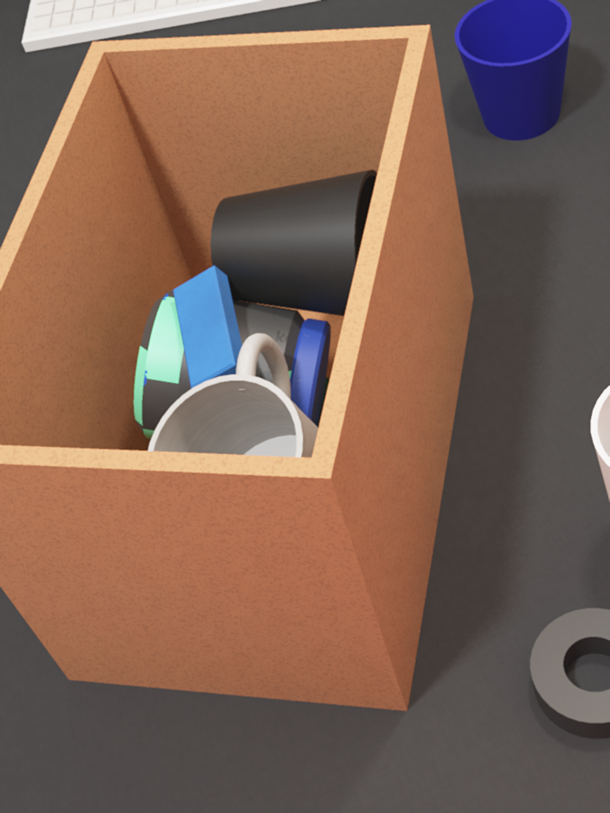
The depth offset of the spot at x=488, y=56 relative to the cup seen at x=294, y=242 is 10.3 inches.
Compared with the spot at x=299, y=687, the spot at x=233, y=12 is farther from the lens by 16.5 inches.
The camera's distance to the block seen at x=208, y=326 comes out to 28.8 inches.
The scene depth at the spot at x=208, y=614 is 27.1 inches.
